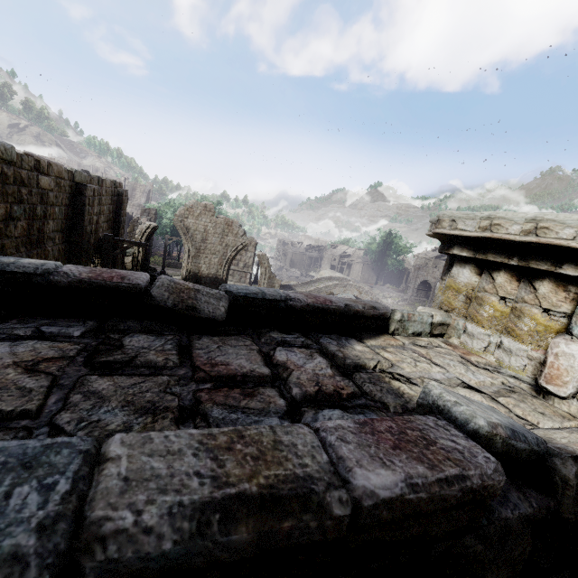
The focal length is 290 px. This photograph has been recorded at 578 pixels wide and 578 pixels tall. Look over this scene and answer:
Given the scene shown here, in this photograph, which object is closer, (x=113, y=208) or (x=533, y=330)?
(x=533, y=330)

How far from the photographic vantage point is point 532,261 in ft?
8.06

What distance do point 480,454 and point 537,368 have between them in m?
2.19

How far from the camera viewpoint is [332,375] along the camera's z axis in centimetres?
183

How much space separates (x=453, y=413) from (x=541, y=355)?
6.61ft

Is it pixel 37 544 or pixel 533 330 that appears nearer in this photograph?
pixel 37 544

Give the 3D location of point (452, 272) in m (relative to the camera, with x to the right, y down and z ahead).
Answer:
(1.86, -0.19, 3.29)

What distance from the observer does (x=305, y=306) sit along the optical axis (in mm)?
2553

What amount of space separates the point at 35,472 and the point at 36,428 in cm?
56

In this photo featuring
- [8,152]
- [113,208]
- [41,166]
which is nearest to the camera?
[8,152]

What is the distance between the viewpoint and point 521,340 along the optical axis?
256 cm

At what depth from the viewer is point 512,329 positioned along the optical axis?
2648 millimetres

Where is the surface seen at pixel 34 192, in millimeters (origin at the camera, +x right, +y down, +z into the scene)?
(-6687, -2530, 7602)

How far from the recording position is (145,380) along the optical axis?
1381 millimetres

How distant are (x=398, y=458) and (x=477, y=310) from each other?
2.68 metres

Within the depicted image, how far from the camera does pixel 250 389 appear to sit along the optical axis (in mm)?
1486

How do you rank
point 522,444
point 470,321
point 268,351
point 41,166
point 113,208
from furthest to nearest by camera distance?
point 113,208, point 41,166, point 470,321, point 268,351, point 522,444

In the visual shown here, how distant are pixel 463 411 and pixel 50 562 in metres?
1.24

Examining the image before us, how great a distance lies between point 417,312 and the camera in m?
3.05

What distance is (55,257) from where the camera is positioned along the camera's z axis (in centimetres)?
934

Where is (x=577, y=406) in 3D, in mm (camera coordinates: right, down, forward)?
(1978, 808, 1981)

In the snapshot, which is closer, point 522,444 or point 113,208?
point 522,444

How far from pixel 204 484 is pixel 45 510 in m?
0.28
